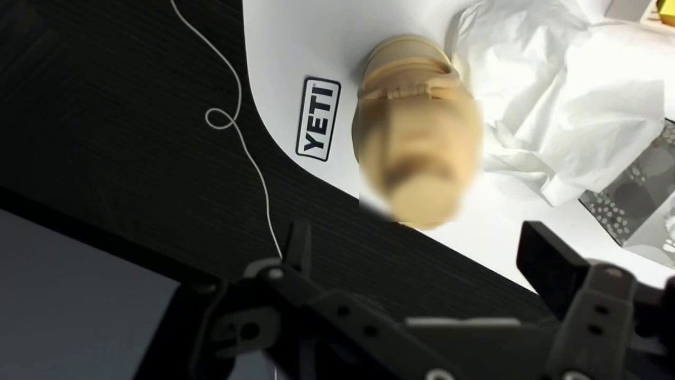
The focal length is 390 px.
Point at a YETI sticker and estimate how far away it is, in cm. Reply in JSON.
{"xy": [319, 119], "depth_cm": 46.6}
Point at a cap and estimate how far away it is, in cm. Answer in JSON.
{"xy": [425, 200], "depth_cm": 21.3}
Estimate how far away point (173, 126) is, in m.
1.248
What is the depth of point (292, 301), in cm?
9.9
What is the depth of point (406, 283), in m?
1.520
